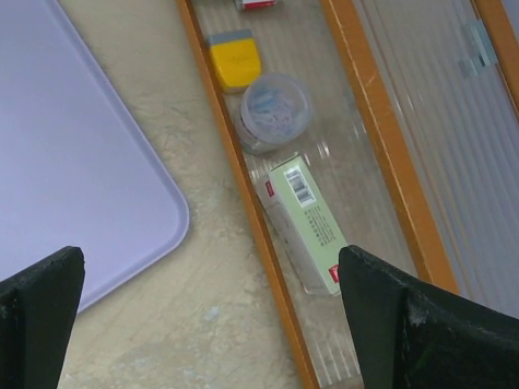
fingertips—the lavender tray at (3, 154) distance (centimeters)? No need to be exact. 26 centimetres
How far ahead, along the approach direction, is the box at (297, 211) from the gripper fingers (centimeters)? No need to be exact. 13 centimetres
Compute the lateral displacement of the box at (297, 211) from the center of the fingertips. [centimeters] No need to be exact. 7 centimetres right
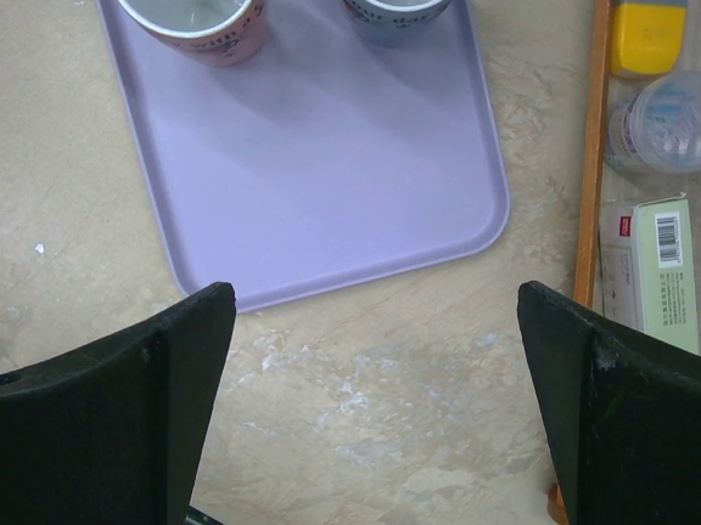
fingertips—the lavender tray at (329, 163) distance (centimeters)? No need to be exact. 18 centimetres
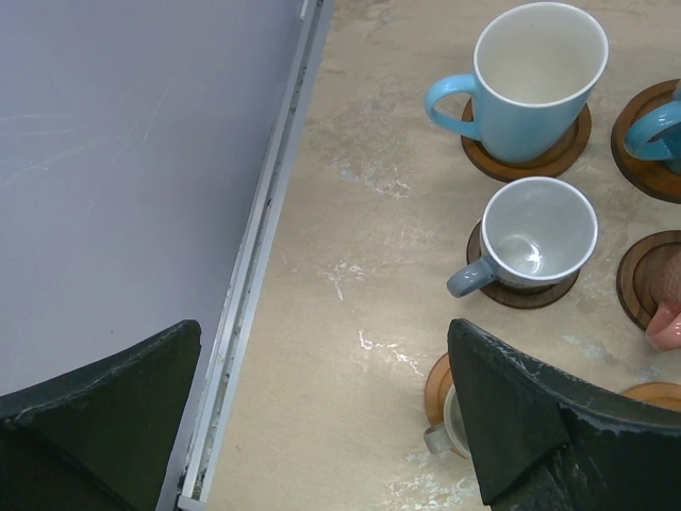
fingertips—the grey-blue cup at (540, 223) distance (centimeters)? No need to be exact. 23 centimetres
